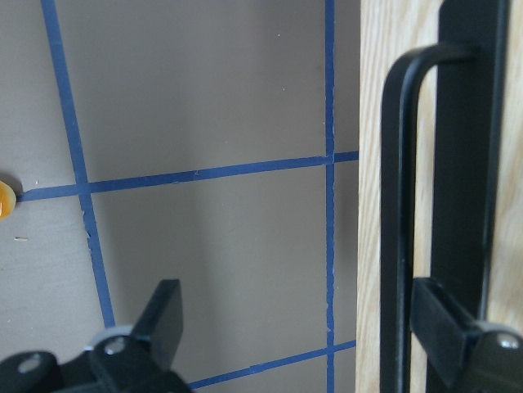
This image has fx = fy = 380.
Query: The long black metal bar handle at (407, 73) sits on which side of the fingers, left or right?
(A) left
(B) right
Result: (B)
